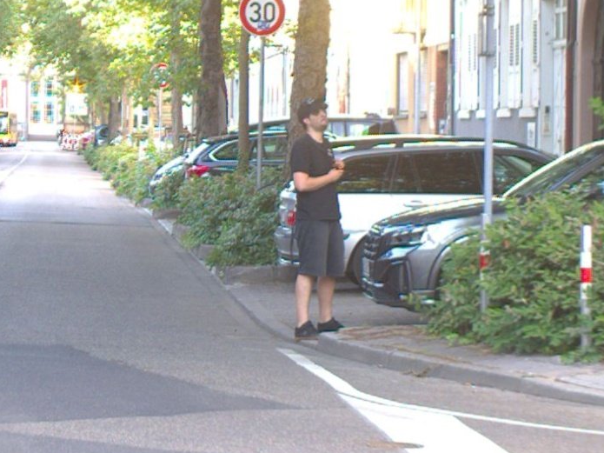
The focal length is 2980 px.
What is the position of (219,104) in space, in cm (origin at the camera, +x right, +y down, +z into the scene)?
(-168, -245, 6068)

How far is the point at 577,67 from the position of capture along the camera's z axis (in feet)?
169

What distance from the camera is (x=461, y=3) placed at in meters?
66.1

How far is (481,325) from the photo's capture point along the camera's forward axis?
70.2 feet

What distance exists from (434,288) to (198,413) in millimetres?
6340

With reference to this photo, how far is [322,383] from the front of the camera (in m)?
19.2

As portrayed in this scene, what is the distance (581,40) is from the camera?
51542 millimetres

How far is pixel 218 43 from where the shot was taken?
199ft

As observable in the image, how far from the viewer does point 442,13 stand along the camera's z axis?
6691 centimetres

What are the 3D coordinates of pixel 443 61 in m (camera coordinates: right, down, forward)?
(3.13, -3.65, 66.37)

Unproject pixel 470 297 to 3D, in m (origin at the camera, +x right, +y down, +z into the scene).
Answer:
(1.19, 0.50, 21.23)

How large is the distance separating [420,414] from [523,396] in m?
1.84

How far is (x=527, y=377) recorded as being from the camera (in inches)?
764

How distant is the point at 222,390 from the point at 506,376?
2088mm

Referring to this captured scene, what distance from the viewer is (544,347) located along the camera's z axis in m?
20.1
